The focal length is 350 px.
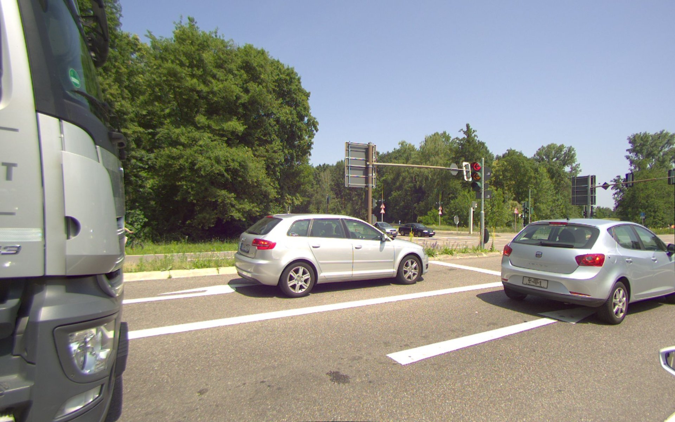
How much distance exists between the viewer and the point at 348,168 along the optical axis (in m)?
23.4

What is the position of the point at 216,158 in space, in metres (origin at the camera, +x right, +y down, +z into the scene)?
(-7.17, -3.10, 20.10)

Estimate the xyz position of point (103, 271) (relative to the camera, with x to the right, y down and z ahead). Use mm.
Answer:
(-4852, 1141, 7098)

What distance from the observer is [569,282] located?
4.84 m

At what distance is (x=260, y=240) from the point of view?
586 cm

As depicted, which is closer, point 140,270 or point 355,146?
point 140,270

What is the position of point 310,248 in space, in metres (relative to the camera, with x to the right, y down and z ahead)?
(-0.52, 0.60, 6.17)

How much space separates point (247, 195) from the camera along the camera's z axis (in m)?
25.6

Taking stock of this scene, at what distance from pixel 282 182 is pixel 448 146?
52.4 meters

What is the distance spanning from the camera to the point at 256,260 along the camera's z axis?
571cm

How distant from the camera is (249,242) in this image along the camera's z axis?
19.4 ft

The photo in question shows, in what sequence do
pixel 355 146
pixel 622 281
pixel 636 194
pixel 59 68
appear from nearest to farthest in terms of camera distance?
1. pixel 59 68
2. pixel 622 281
3. pixel 355 146
4. pixel 636 194

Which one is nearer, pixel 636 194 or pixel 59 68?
pixel 59 68

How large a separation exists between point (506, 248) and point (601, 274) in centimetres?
137

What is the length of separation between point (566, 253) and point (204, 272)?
688 cm

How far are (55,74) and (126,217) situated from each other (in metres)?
22.8

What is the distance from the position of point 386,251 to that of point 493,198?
58284 millimetres

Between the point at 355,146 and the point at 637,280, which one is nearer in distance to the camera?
the point at 637,280

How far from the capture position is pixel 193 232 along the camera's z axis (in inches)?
980

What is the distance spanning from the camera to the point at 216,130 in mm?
24554

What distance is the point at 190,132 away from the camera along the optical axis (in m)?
20.6

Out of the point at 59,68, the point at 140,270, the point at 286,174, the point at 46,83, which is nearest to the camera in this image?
the point at 46,83

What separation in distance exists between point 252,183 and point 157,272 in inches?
699
